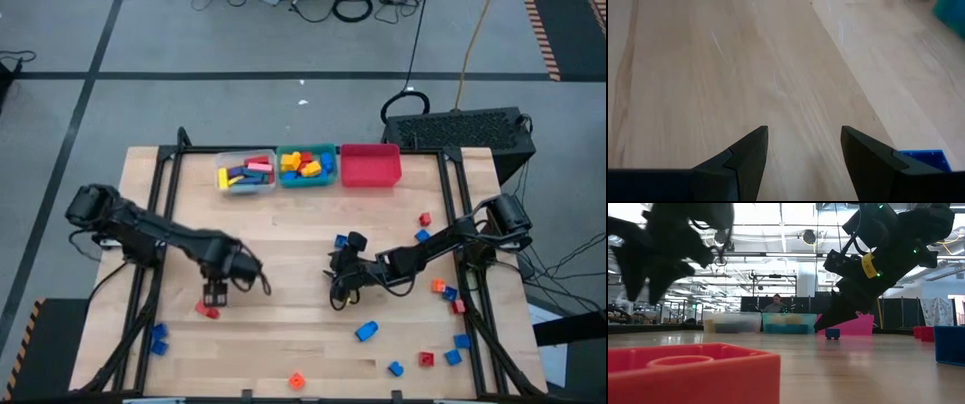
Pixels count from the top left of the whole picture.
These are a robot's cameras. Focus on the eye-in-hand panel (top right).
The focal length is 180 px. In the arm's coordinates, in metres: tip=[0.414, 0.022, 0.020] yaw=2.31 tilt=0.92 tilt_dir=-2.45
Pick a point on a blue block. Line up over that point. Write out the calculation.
Blue block: at (923, 156)
Where the gripper would land: (799, 146)
Error right in the picture ~ 0.080 m
Error up in the picture ~ -0.010 m
Picture right, in the arm's axes = (cos(yaw), sin(yaw)) = (cos(2.31), sin(2.31)) = (-0.674, 0.739)
Picture up, in the arm's axes = (-sin(yaw), cos(yaw)) = (-0.739, -0.674)
Move = error right * picture right + error up * picture up = 0.080 * (-0.674, 0.739) + (-0.010) * (-0.739, -0.674) = (-0.047, 0.066) m
New position = tip + move = (0.414, 0.022) + (-0.047, 0.066) = (0.367, 0.088) m
Distance to move = sqrt((-0.047)**2 + 0.066**2) = 0.081 m
Lined up before the move (within 0.02 m)? 0.081 >= 0.02, so no
